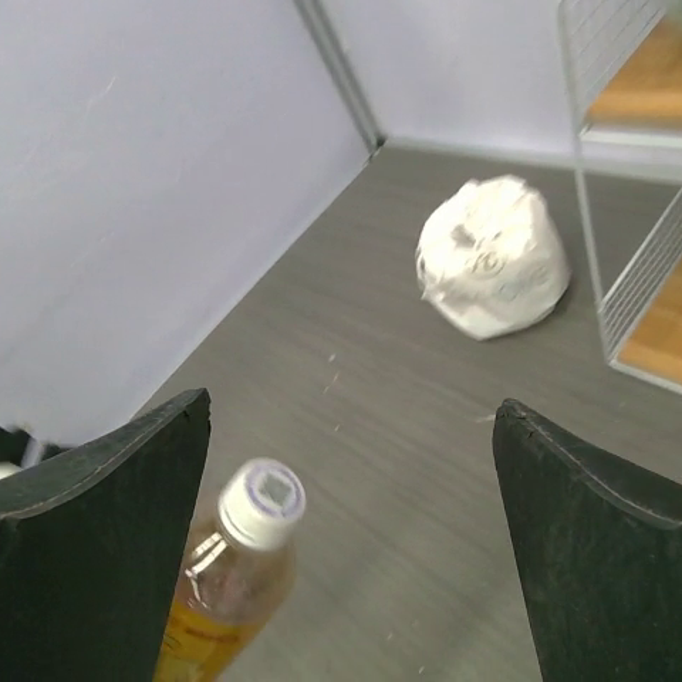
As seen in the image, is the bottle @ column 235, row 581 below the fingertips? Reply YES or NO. YES.
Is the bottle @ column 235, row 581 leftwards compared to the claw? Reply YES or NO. YES
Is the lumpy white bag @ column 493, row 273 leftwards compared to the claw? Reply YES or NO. NO
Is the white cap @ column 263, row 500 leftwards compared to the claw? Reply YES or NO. YES
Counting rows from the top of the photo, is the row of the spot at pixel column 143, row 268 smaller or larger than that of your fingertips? The row number is smaller for the spot at pixel column 143, row 268.
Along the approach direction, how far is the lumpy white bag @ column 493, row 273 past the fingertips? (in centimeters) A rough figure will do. The lumpy white bag @ column 493, row 273: 28 centimeters.
